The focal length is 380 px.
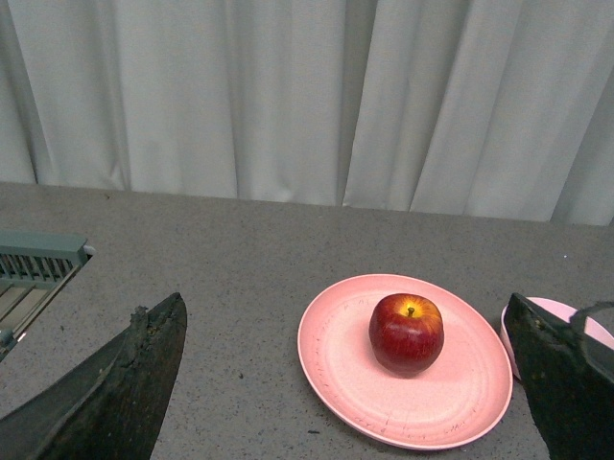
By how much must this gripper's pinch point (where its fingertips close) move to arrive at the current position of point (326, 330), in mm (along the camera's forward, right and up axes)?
(350, 14, -93)

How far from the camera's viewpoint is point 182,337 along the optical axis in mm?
98

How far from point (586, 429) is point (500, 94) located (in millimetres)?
650

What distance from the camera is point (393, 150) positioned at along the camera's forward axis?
66.7 cm

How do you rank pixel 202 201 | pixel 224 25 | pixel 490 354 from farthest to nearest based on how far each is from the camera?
pixel 202 201, pixel 224 25, pixel 490 354

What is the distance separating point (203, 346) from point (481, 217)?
55.9cm

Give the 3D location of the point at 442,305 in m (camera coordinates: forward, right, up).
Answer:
(0.485, 0.173, -0.088)

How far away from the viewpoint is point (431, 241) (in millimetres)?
647

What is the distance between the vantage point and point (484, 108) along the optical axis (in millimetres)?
607

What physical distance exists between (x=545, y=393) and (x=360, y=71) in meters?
0.607

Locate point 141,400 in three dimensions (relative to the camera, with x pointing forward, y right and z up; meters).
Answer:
(0.076, -0.033, -0.033)

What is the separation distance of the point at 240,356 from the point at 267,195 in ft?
1.240

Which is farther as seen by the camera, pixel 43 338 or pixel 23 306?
pixel 23 306

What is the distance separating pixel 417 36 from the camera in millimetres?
568

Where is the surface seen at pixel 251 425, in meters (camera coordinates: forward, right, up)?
(0.363, -0.052, -0.181)

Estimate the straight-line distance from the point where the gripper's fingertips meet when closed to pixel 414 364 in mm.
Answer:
313

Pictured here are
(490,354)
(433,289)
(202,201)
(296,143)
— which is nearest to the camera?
(490,354)

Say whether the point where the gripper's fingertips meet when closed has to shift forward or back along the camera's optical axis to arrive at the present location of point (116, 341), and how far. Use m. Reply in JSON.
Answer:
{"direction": "back", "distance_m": 0.025}

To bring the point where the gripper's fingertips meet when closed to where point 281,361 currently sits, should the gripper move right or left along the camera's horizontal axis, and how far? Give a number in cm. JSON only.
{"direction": "left", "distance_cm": 3.8}

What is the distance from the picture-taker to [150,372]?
7.9cm

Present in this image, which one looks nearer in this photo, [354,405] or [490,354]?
[354,405]

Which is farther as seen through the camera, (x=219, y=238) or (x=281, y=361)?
(x=219, y=238)

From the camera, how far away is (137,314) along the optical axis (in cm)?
8.8

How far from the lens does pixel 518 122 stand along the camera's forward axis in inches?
24.60

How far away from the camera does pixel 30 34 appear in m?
0.591

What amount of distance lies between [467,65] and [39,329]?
68.0cm

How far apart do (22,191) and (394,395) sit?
76.0 centimetres
